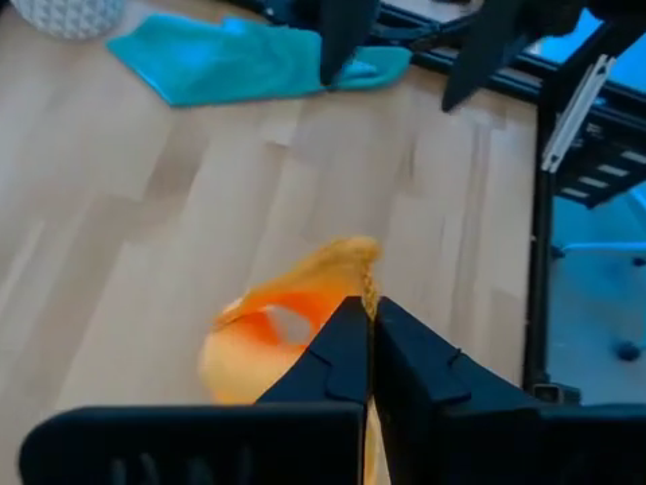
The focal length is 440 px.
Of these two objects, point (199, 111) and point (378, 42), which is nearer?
point (199, 111)

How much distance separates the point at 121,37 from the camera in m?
0.550

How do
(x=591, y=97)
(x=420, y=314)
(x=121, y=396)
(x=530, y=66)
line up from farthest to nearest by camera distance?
(x=530, y=66), (x=591, y=97), (x=420, y=314), (x=121, y=396)

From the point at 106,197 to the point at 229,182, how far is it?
135 mm

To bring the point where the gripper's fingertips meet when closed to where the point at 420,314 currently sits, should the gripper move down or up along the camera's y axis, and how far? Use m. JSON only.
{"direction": "down", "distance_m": 0.063}

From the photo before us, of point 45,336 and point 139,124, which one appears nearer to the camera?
point 45,336

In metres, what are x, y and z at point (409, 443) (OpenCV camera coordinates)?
(0.014, 0.033, 0.072)

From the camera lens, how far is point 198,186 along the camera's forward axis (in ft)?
1.656

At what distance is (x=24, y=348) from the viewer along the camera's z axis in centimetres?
41.8

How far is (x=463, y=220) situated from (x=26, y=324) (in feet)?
1.645

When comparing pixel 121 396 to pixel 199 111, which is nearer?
pixel 121 396

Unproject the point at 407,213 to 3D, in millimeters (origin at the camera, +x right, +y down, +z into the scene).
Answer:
(105, -36, 543)

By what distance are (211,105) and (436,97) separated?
12.13 inches

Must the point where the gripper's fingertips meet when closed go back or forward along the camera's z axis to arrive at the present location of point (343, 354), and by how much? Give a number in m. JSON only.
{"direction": "back", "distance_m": 0.036}

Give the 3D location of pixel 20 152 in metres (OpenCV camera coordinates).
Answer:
(-0.334, -0.099, 0.479)

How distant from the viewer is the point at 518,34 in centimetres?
16.9

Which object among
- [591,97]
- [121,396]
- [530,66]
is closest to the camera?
[121,396]

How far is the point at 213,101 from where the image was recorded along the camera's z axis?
54.2 cm

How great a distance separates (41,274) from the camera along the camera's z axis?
1.452 ft

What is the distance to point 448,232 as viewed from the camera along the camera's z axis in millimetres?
545

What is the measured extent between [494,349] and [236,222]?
1.096 ft

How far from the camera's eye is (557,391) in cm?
45.0

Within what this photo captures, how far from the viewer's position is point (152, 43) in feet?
1.809

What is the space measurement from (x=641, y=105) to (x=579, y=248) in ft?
3.183

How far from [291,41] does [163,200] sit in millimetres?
267

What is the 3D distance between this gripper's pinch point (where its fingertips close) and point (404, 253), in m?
0.424

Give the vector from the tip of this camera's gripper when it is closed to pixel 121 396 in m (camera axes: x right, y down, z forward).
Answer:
(-0.206, 0.129, 0.310)
